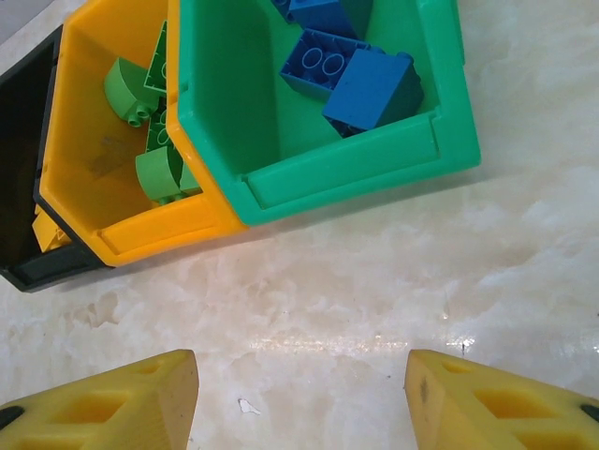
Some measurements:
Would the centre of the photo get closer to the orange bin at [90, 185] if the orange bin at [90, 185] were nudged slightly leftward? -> No.
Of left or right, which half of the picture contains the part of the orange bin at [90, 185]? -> Left.
